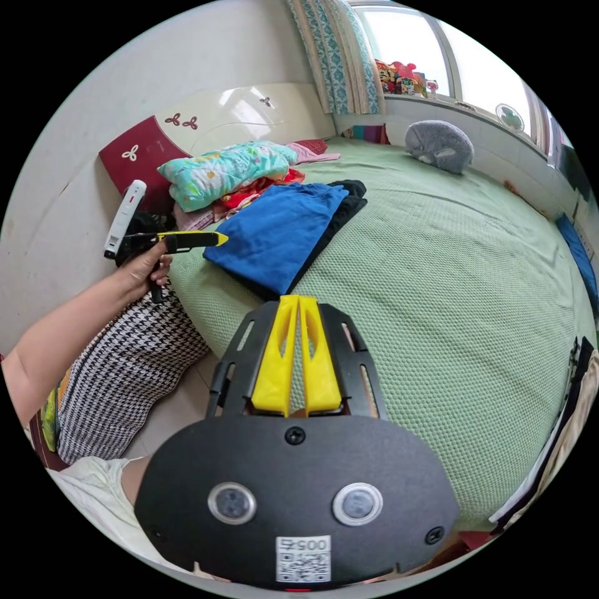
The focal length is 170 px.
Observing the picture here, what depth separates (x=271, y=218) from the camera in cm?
33.0

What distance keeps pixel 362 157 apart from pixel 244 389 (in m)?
0.992

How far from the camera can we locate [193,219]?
0.451 m

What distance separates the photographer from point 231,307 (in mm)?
295

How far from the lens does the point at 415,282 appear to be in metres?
0.231

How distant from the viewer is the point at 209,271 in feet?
1.175

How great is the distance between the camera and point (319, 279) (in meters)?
0.276

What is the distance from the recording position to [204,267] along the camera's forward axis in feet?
1.209

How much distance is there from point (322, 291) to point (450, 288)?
0.669 ft

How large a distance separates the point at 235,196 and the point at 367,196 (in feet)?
1.284

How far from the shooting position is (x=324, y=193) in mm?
332

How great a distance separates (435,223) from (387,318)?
0.272 m

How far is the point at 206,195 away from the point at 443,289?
1.966 ft

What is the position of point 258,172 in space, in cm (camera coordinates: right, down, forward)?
(-13.8, -41.7, 45.6)

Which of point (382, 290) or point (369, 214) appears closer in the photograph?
point (382, 290)

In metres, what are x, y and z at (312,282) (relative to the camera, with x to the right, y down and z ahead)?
(0.017, -0.034, 0.276)

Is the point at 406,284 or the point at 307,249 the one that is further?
the point at 307,249

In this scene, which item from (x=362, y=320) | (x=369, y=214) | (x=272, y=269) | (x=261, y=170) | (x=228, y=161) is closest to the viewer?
(x=362, y=320)

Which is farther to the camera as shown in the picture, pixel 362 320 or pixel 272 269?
pixel 272 269

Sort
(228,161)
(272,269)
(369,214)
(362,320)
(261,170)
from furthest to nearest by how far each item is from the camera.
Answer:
1. (261,170)
2. (228,161)
3. (369,214)
4. (272,269)
5. (362,320)

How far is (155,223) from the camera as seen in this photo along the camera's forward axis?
445mm

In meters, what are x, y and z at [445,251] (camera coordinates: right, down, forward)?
(0.261, -0.094, 0.246)

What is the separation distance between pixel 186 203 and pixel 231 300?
1.195 feet
